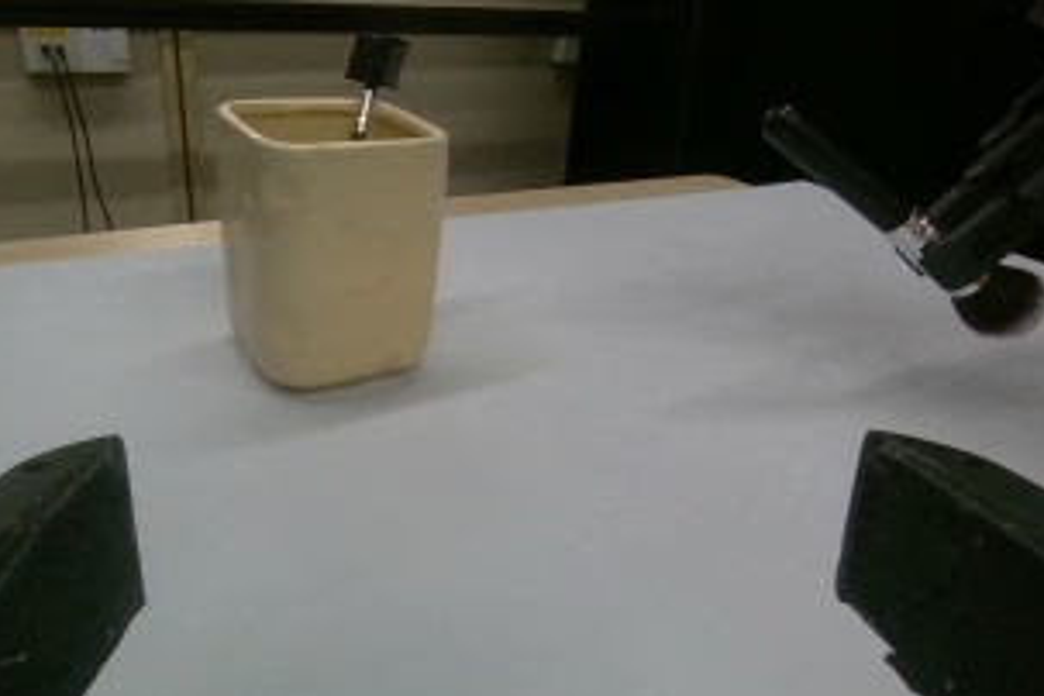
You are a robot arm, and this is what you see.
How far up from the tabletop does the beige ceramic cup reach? 11.0 centimetres
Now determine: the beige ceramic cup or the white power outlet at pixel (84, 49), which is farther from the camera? the white power outlet
